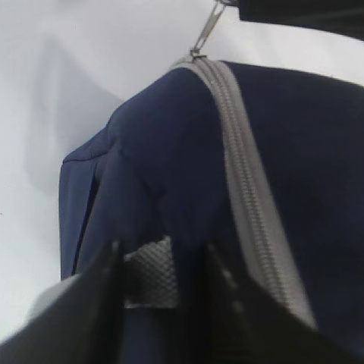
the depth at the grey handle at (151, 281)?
0.100 m
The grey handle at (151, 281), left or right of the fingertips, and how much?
0.004 m left
